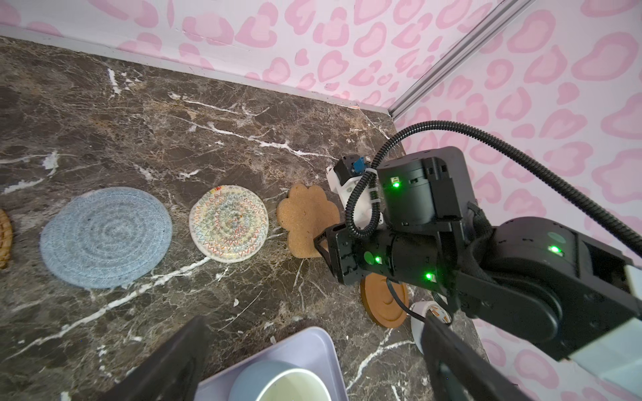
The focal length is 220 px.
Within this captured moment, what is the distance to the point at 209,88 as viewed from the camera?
383 mm

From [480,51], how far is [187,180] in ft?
2.249

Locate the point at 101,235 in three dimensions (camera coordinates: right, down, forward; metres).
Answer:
(-0.227, 0.036, 0.241)

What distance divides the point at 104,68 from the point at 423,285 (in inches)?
18.51

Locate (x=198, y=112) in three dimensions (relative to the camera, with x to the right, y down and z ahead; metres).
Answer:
(-0.181, -0.131, 0.356)

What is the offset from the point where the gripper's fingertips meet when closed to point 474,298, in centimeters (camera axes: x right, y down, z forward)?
(11.8, 1.5, 6.8)

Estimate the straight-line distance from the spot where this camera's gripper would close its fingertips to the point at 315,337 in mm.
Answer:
261

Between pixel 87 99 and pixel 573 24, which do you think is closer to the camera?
pixel 87 99

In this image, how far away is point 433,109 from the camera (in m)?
0.633

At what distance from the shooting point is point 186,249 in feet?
0.924

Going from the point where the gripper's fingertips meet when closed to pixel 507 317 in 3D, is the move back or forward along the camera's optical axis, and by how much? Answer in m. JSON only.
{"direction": "forward", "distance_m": 0.053}

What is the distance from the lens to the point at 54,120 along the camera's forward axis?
26.0cm

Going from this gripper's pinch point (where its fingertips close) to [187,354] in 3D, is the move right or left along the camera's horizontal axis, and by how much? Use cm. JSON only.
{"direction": "left", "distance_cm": 4.3}

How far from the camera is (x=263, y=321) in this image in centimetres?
29.7

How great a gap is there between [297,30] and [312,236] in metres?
0.344

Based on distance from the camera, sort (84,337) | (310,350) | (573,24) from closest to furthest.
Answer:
(84,337) < (310,350) < (573,24)

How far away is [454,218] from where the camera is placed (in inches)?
7.19

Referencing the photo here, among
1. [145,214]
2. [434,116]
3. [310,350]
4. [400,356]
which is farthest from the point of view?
[434,116]

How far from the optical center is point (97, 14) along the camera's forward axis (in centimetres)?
30.3

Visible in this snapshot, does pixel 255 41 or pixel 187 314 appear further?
pixel 255 41

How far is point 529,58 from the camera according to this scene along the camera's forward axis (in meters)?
0.467

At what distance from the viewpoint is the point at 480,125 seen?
54.8cm

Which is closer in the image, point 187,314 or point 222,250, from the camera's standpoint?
point 187,314

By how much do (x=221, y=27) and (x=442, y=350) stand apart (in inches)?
18.26

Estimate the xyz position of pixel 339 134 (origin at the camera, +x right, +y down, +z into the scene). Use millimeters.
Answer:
(61, -141, 513)

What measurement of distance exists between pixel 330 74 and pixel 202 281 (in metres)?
0.470

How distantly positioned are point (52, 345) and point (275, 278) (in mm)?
219
